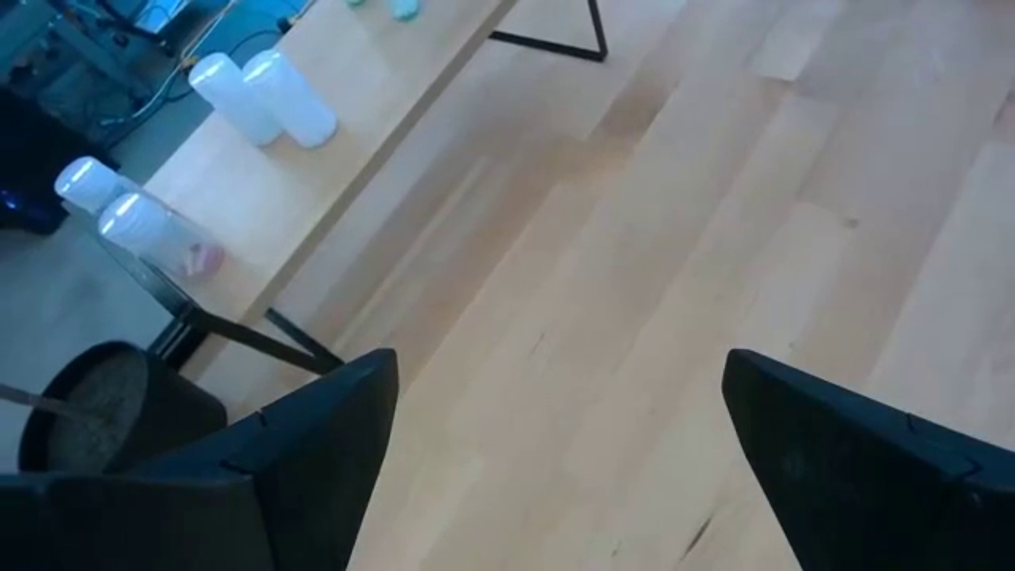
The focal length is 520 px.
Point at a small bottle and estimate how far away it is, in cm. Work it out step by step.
Position in the image: (143, 227)
Edges: (149, 261), (176, 213)
Apparent size = √((176 − 149)² + (261 − 213)²) = 55 px
Physical size ≈ 3.5 cm
Depth = focal length × physical size ÷ apparent size = 520 × 3.5 ÷ 55 = 33.1 cm
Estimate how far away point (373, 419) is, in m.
0.093
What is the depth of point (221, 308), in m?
0.329
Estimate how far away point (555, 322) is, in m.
0.414
